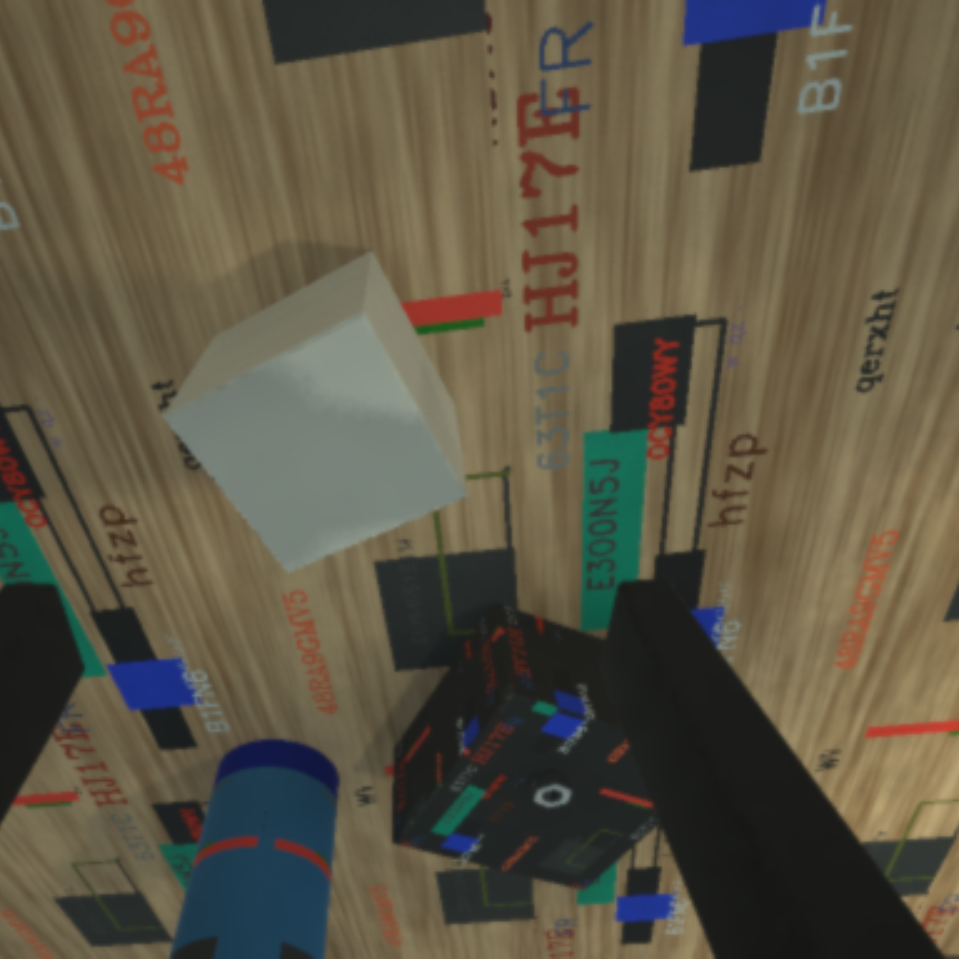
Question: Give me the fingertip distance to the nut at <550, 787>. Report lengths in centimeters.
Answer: 17.1 centimetres

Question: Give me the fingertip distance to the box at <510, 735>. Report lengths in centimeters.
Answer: 15.0 centimetres

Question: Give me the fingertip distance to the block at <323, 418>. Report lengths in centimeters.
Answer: 6.1 centimetres

